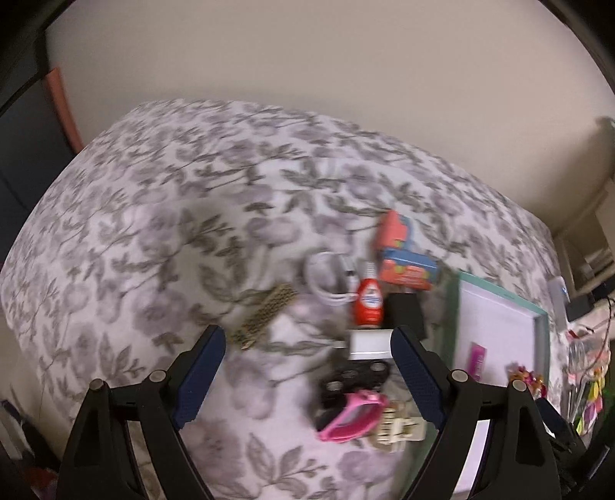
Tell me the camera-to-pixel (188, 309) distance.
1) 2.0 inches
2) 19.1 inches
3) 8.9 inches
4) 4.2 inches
3) 8.9 inches

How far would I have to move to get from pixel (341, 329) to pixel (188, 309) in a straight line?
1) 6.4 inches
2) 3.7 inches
1) 6.4 inches

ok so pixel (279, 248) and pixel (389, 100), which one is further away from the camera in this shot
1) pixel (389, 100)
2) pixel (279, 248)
1) pixel (389, 100)

